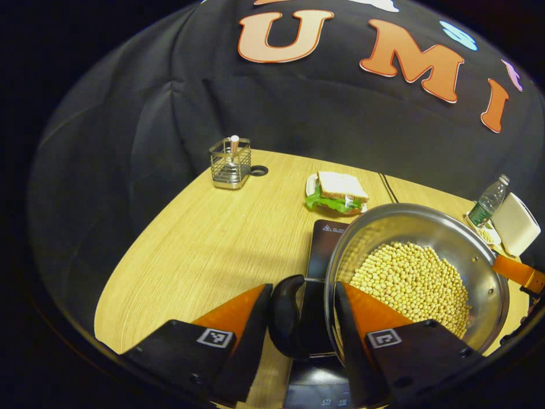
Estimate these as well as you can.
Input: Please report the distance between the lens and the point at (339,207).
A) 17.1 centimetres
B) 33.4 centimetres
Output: B
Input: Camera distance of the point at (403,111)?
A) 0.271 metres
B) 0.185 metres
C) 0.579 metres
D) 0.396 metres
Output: D
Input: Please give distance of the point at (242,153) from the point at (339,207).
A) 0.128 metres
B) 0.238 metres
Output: B
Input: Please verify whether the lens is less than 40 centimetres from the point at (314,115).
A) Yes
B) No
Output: B
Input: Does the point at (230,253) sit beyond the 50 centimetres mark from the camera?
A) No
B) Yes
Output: A
